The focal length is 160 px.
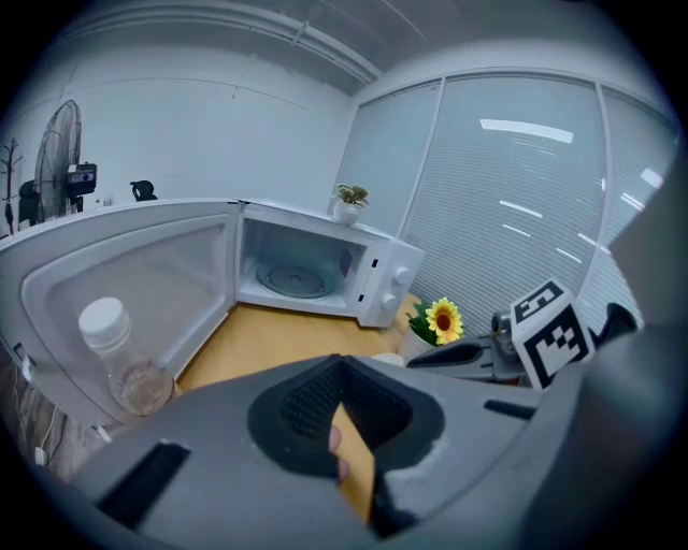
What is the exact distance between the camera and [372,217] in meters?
1.362

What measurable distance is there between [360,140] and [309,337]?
79.02 inches

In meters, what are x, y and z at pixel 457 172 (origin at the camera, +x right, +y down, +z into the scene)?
(0.698, -0.628, 0.773)

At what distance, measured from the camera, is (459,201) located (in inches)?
30.90

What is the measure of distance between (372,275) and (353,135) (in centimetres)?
204.8

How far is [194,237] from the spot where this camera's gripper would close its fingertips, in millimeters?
252

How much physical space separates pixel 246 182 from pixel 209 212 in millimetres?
1796

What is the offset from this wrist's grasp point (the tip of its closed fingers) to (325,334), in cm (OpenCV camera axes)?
(-5.3, 9.6, 27.7)

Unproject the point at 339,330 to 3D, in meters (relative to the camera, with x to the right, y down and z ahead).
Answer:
(-0.011, 0.148, 0.416)

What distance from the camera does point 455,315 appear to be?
0.309 metres

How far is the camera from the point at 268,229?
1.739 ft

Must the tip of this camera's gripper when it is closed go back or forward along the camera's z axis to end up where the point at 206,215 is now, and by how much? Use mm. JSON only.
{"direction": "forward", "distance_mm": 77}

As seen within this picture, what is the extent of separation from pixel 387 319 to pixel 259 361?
335 mm

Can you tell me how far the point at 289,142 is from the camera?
148.5 centimetres

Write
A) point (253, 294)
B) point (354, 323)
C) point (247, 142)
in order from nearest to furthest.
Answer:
point (253, 294) < point (354, 323) < point (247, 142)

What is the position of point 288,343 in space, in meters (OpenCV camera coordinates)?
(-0.119, 0.150, 0.327)

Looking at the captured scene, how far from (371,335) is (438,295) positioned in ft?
2.245

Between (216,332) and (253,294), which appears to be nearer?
(216,332)

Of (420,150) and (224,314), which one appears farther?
(420,150)

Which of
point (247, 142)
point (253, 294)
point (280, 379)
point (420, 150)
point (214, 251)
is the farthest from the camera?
point (247, 142)

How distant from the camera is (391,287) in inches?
15.49

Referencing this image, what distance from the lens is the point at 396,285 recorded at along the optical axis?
392mm

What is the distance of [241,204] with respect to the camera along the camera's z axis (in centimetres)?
27.3

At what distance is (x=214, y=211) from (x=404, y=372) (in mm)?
300

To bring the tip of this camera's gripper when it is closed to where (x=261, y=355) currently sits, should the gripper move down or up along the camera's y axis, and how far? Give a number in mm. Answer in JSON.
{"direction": "down", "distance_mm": 104}

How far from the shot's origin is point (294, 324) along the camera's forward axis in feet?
1.259

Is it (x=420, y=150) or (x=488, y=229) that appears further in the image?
(x=420, y=150)
